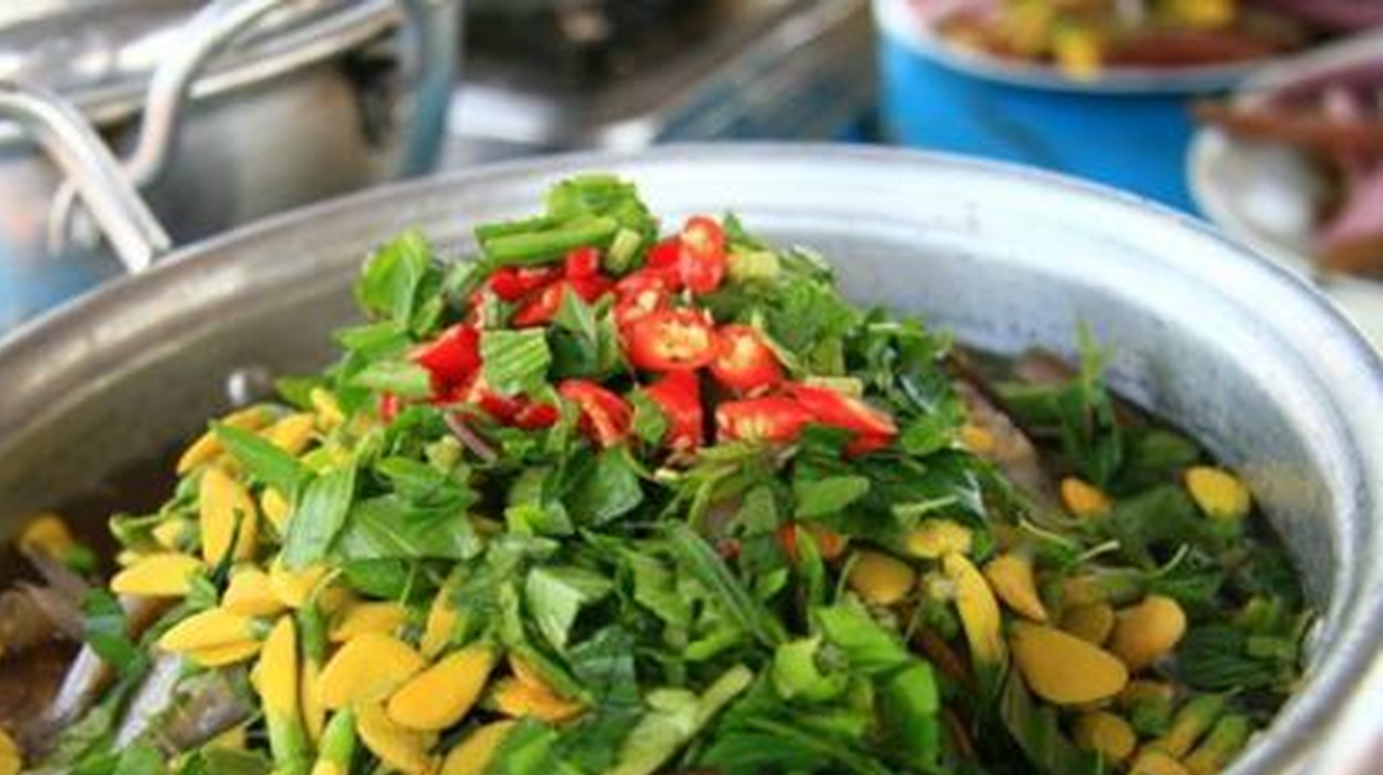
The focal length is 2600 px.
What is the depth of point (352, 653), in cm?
48.2
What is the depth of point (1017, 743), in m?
0.47
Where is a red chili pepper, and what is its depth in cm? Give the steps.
Position in the image: (846, 415)
Endpoints: (786, 385), (890, 442)
Size in pixels = sqrt((890 - 786)**2 + (442 - 385)**2) = 119 px
Physical size ~ 2.2 cm
Distance = focal length * physical size / size in pixels = 2600 * 2.2 / 119 = 48.1 cm
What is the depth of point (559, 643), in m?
0.47
